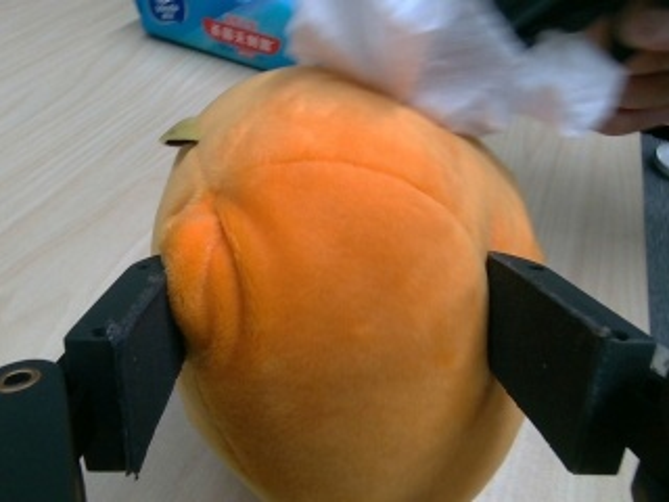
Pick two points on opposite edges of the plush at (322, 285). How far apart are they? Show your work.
Real size ≈ 6.1 cm
Edge pixels: (168, 285), (486, 285)
Size in the image = 486 - 168 = 318 px
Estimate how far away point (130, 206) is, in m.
0.235
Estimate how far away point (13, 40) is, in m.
0.341
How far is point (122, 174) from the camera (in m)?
0.250
